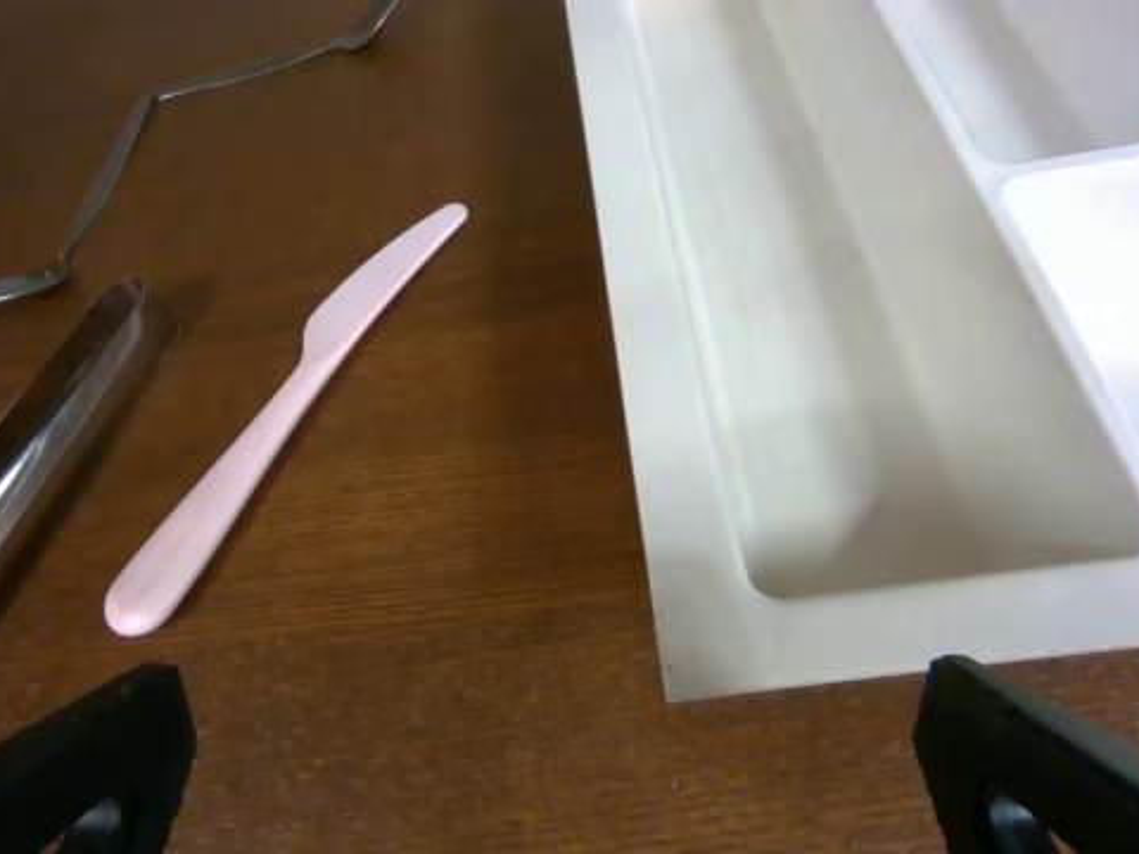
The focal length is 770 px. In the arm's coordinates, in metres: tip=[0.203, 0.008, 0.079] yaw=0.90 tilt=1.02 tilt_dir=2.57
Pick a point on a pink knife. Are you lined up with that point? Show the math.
Pink knife: at (164, 568)
Spot straight below the gripper: (621, 796)
Offset right in the image ≈ -0.128 m
Offset up in the image ≈ 0.060 m
Image right, in the arm's axes = (cos(yaw), sin(yaw)) = (cos(0.90), sin(0.90)) = (0.622, 0.783)
Image up, in the arm's axes = (-sin(yaw), cos(yaw)) = (-0.783, 0.622)
Move = offset right * image right + offset up * image up = -0.128 * (0.622, 0.783) + 0.060 * (-0.783, 0.622) = (-0.127, -0.063) m
New position = tip + move = (0.203, 0.008) + (-0.127, -0.063) = (0.076, -0.055) m
Distance to move = sqrt((-0.127)^2 + (-0.063)^2) = 0.142 m
Lined up (within 0.02 m)? 0.142 >= 0.02, so no
